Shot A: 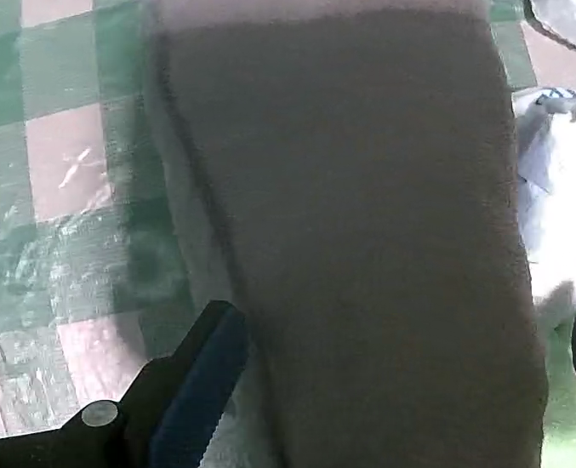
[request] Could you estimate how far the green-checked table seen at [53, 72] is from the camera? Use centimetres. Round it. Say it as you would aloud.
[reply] Seventeen centimetres.
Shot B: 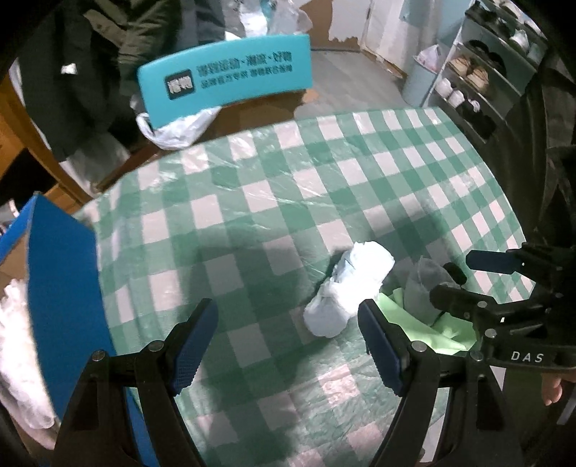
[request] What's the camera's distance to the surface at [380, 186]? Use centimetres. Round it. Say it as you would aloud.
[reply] Twenty-five centimetres.
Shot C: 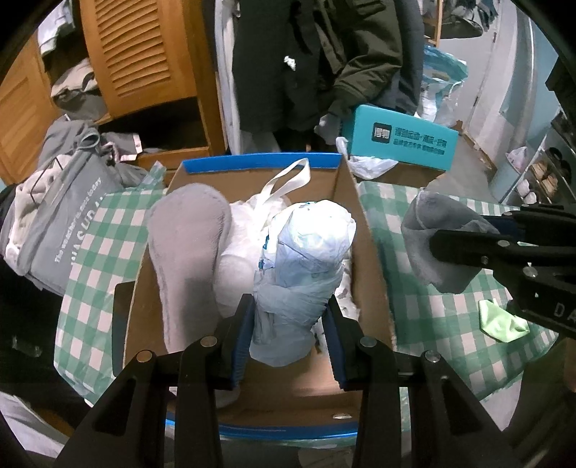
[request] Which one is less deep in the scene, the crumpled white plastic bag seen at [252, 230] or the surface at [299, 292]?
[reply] The surface at [299, 292].
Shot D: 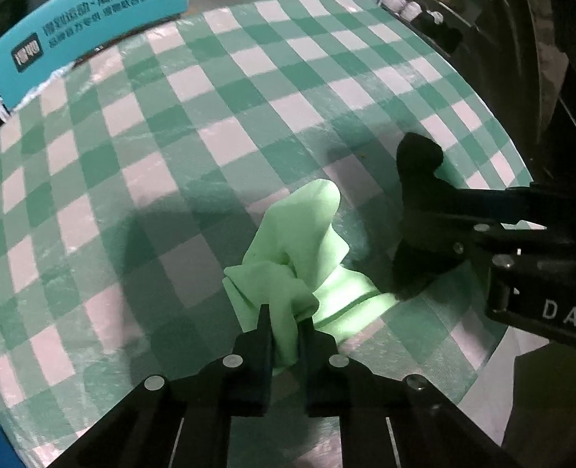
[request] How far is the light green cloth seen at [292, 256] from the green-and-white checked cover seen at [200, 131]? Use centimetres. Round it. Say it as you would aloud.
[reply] Eleven centimetres.
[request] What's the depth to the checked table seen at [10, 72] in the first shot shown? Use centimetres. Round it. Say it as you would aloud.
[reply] Sixteen centimetres.
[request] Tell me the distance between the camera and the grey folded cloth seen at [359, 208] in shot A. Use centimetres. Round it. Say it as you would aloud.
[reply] Twelve centimetres.
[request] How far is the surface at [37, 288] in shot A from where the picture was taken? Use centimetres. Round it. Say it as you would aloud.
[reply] Sixteen centimetres.
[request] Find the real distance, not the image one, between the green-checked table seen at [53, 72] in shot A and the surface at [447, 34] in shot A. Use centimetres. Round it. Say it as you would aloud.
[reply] Thirteen centimetres.
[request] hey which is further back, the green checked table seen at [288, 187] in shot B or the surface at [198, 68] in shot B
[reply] The surface at [198, 68] in shot B.
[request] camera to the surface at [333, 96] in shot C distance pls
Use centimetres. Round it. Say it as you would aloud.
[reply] Forty-seven centimetres.
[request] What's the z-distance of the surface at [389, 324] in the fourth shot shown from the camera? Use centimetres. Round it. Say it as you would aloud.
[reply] Thirteen centimetres.
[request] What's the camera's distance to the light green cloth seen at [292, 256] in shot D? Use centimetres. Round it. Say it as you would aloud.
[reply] Eleven centimetres.
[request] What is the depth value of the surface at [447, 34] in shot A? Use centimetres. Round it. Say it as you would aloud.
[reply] Twelve centimetres.
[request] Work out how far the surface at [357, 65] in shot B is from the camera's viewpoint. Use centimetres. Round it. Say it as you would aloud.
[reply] One hundred seven centimetres.
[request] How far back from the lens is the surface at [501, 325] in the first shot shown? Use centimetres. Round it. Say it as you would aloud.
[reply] Ten centimetres.
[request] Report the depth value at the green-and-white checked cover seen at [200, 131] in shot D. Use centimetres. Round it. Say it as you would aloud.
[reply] Sixteen centimetres.
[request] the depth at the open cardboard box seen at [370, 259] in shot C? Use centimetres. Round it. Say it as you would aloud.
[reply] Nineteen centimetres.
